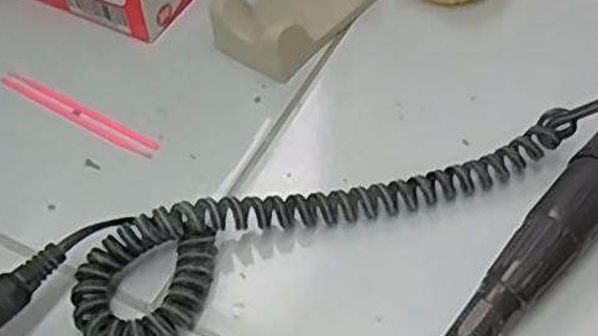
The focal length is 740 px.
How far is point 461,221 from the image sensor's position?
33.2cm

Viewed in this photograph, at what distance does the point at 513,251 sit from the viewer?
0.297m

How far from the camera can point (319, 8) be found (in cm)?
39.7

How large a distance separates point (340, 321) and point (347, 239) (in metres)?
0.039

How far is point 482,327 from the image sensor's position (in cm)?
28.0

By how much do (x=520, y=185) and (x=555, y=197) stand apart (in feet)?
0.110

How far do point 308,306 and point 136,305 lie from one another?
7.2 centimetres

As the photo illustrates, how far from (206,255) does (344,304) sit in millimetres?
61

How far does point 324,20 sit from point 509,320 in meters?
0.189

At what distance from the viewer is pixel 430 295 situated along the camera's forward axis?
311mm

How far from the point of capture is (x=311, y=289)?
12.39 inches

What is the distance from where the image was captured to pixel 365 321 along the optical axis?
1.002 feet

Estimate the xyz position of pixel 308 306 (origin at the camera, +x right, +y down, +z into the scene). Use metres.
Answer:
(0.004, 0.058, 0.310)

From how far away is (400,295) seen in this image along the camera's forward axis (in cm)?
31.1

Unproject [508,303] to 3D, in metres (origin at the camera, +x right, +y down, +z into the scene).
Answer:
(0.081, 0.053, 0.284)

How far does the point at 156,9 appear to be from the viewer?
39.6cm

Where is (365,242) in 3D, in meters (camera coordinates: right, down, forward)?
(0.029, 0.033, 0.326)

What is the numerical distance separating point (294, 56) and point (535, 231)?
14.9 cm
